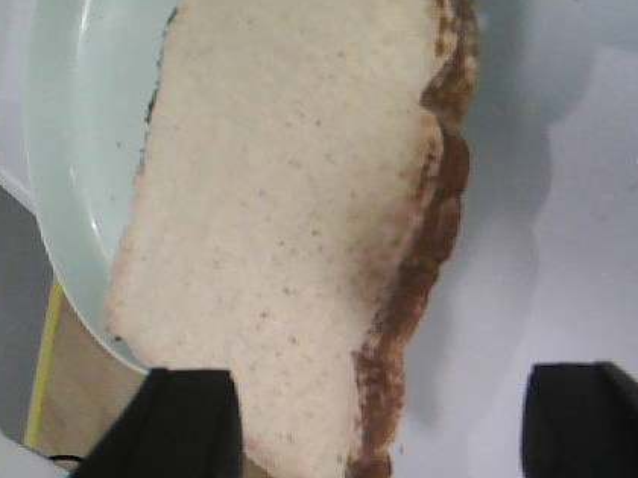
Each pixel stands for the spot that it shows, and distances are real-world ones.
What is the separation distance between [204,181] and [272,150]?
0.094 ft

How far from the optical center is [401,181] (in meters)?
0.159

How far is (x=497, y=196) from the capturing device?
0.191 metres

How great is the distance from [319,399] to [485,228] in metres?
0.061

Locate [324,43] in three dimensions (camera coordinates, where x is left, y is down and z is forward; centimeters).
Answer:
(-0.1, -4.5, 17.0)

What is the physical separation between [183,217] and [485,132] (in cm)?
8.7

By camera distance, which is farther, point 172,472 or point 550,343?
point 550,343

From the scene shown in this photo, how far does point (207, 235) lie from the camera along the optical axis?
8.12 inches

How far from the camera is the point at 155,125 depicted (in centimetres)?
21.8

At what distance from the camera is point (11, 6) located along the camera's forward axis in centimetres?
38.0

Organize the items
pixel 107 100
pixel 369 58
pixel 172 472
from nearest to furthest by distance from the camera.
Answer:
pixel 172 472, pixel 369 58, pixel 107 100

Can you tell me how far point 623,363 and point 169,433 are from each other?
0.110 metres

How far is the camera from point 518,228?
0.187m

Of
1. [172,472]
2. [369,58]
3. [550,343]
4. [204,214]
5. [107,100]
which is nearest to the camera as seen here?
[172,472]

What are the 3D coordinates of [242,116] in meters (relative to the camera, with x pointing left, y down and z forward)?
(0.020, -0.032, 0.193)

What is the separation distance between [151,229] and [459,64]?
0.364ft

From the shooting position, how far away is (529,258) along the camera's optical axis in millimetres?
185

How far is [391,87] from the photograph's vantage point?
15.9 centimetres

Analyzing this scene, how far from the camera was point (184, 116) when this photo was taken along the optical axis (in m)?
0.209

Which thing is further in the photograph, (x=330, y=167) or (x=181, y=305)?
(x=181, y=305)

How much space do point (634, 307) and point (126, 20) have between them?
21.9cm

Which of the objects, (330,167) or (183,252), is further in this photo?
(183,252)

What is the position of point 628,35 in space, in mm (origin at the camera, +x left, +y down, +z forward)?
(-70, -46, 165)
